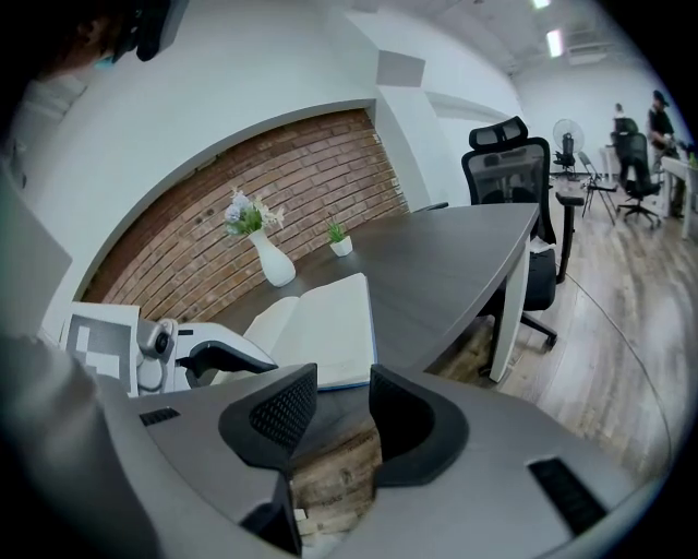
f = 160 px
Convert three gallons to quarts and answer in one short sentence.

Three gallons is twelve quarts.

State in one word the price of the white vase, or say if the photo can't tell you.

Unknown

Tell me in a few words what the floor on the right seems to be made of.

Wood or wood-look planks

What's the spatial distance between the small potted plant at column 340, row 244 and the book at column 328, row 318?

Roughly 0.302 m.

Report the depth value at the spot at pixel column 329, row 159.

About 0.759 m from the camera.

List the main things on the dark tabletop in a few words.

Open book, vase of flowers, small potted plant

